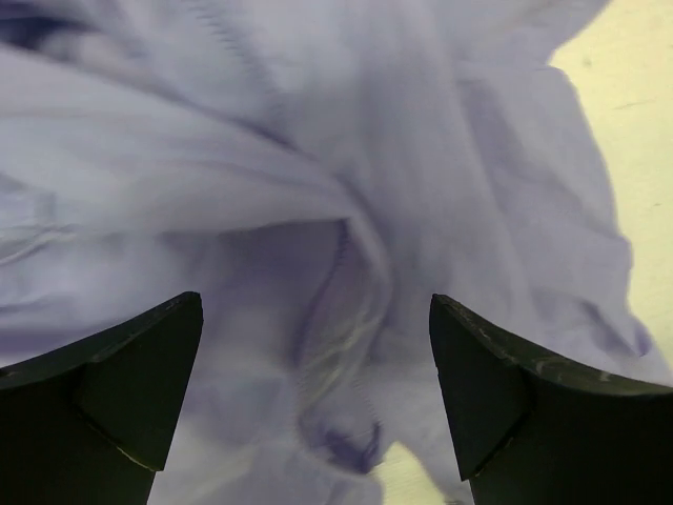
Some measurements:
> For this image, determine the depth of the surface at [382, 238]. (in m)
About 0.179 metres.
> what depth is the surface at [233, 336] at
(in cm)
Approximately 18.9 centimetres.
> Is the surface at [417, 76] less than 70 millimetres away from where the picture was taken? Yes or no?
No
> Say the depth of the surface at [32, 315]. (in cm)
18.5 centimetres.
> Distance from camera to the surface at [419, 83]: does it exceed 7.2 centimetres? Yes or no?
Yes
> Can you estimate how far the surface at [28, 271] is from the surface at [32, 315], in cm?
That's roughly 2.0 centimetres.
